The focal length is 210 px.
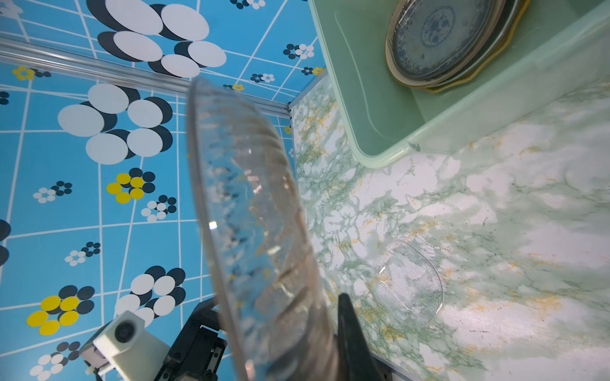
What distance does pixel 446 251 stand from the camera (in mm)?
374

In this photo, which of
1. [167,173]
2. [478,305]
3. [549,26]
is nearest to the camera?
[549,26]

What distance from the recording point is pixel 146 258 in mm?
567

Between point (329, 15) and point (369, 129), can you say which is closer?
point (369, 129)

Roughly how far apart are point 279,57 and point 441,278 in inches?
25.59

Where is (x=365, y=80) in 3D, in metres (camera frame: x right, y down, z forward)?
(0.071, -0.159, 0.348)

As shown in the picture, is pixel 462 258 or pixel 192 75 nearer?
pixel 462 258

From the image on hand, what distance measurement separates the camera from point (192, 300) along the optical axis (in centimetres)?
61.2

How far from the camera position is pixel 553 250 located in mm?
270

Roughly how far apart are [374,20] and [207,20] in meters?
0.372

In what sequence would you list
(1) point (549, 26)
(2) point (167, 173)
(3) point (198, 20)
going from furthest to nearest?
(2) point (167, 173) → (3) point (198, 20) → (1) point (549, 26)

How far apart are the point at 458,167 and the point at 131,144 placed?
2.584 feet

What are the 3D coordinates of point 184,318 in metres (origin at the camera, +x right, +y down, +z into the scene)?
(-0.386, 0.352, 0.596)

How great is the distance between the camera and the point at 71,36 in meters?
0.482

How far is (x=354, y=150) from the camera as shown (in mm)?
280

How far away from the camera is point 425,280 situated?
404mm

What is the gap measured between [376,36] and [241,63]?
40.2 cm

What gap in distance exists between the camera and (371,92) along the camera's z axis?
34.3 cm

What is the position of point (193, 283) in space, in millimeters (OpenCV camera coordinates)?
(-376, 269, 620)

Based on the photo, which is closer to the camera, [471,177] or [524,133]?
[524,133]

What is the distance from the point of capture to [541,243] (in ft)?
0.916

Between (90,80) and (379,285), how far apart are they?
87.1 cm

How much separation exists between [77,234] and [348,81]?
688mm
